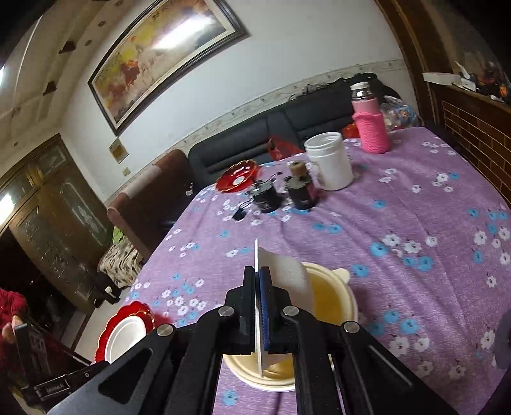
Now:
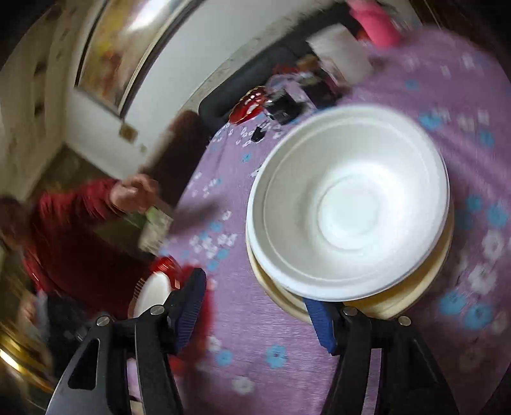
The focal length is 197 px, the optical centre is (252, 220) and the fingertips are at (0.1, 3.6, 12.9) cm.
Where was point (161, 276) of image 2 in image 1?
[136, 320]
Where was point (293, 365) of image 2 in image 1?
[241, 405]
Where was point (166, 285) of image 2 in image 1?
[141, 329]
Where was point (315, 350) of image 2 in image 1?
[258, 396]
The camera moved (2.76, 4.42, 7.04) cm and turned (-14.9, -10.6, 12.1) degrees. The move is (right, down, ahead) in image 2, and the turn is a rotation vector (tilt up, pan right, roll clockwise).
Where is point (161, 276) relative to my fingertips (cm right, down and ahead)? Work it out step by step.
In image 1: (136, 320)
Lens distortion: too large to triangulate
Estimated depth ≈ 28.4 cm
Right of the camera ≈ -14.7 cm
Down from the camera ≈ 9.1 cm
From the fingertips = (right, down, depth) - fingertips = (-14.7, 9.1, 28.4) - (0.1, 3.6, 12.9) = (-14.8, 5.5, 15.5) cm
Between the fingers? no
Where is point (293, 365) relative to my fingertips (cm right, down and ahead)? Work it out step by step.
In image 1: (241, 405)
Lens distortion: too large to triangulate
Estimated depth ≈ 13.0 cm
Right of the camera ≈ 3.4 cm
Down from the camera ≈ 12.3 cm
From the fingertips = (right, down, depth) - fingertips = (3.4, 12.3, 13.0) - (0.1, 3.6, 12.9) = (3.3, 8.7, 0.1) cm
Between the fingers? no
